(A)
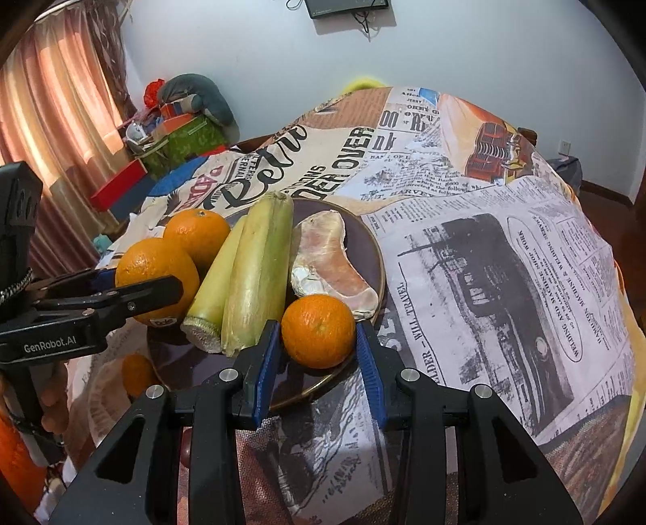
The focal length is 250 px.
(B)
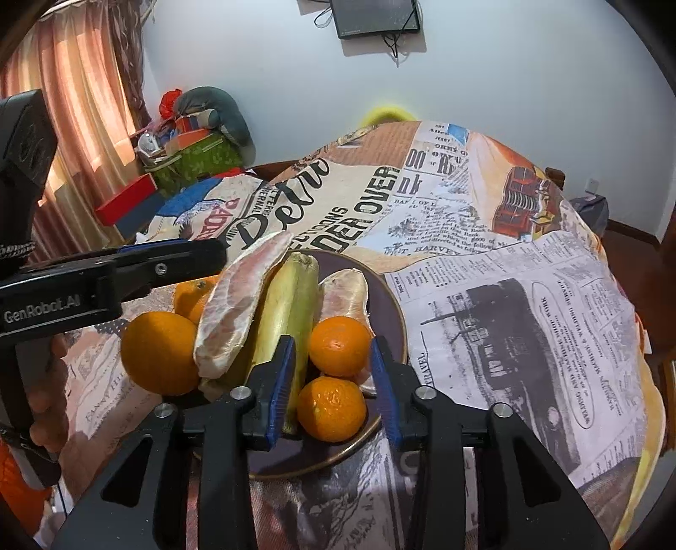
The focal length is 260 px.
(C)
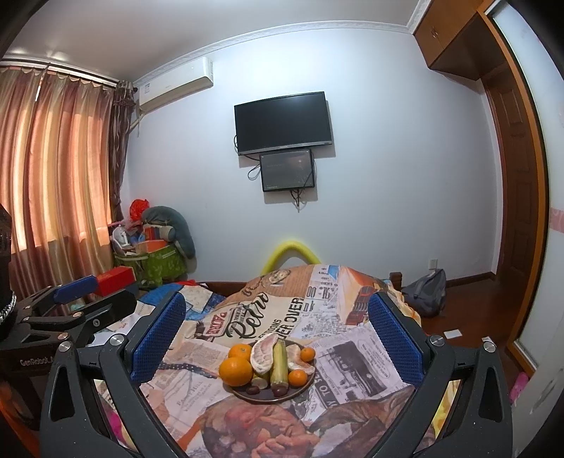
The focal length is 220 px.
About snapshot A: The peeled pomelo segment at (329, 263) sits 6.4 in from the camera.
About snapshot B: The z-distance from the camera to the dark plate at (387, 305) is 7.1 in.
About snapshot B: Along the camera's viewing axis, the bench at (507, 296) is 6.9 in out.
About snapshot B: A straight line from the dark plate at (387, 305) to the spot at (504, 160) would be 17.1 in long.
